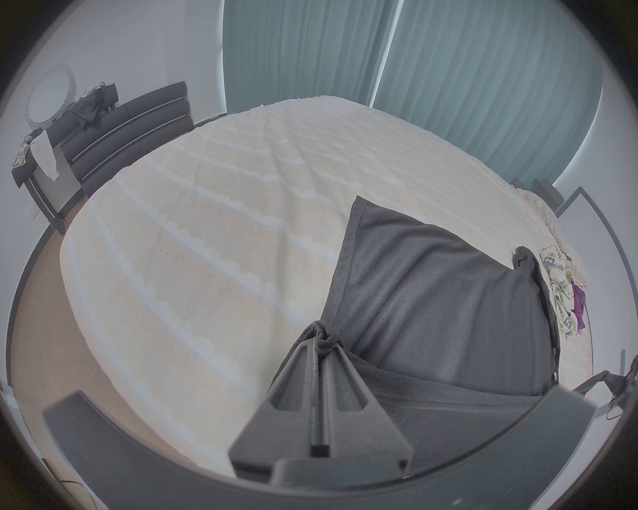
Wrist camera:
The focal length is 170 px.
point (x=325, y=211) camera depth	23.0 cm
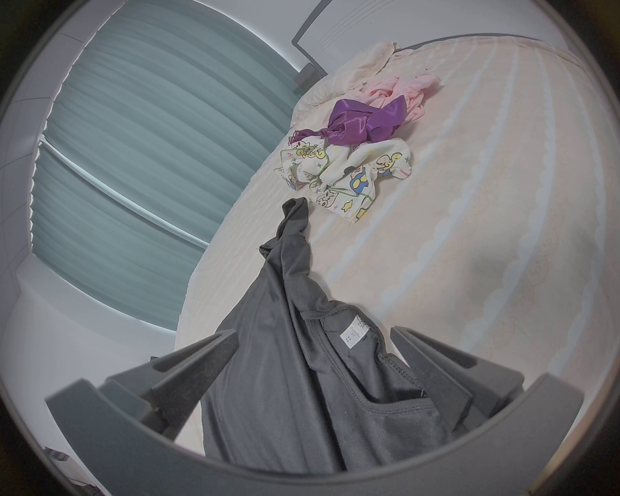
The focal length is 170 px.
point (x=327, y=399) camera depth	13.6 cm
